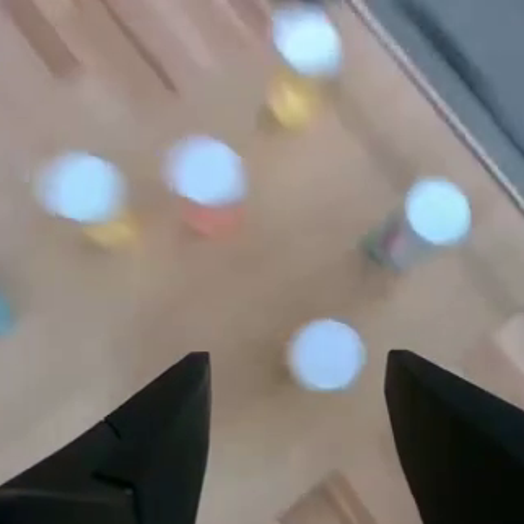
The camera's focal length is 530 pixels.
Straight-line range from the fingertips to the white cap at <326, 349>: 4 in.
